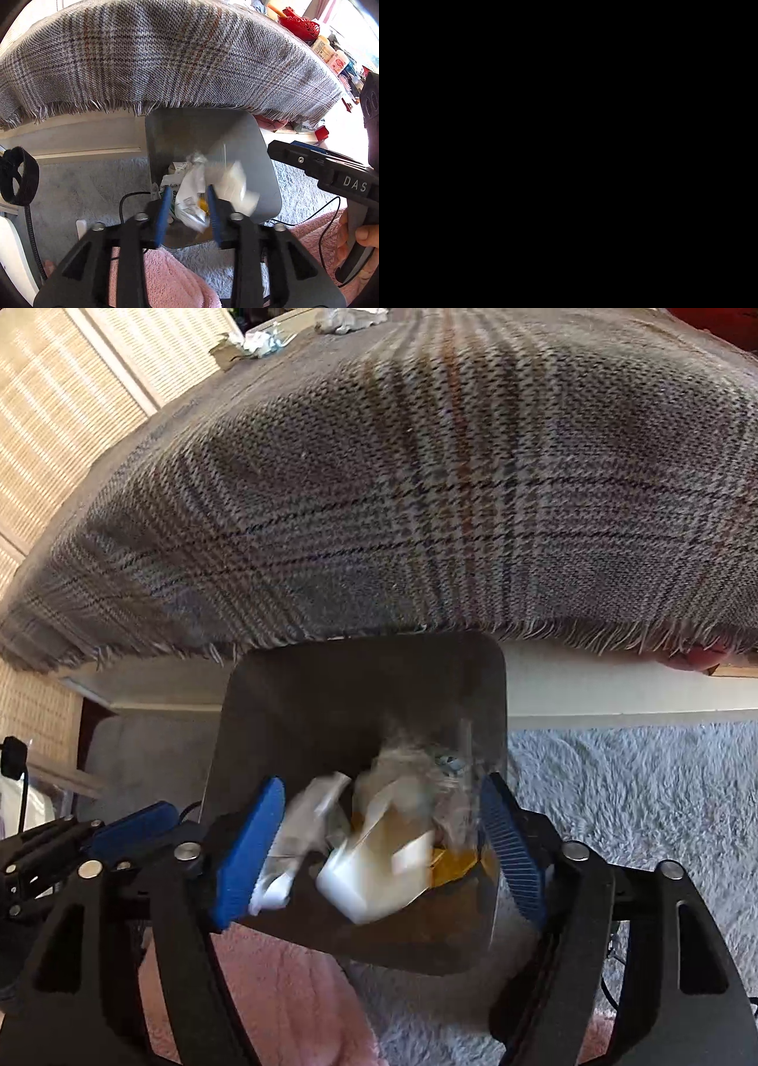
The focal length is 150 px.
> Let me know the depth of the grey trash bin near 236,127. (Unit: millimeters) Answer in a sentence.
The grey trash bin near 236,127 appears at a camera distance of 223 mm.
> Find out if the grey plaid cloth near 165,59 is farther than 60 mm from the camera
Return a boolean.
true
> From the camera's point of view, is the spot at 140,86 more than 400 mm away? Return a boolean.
false
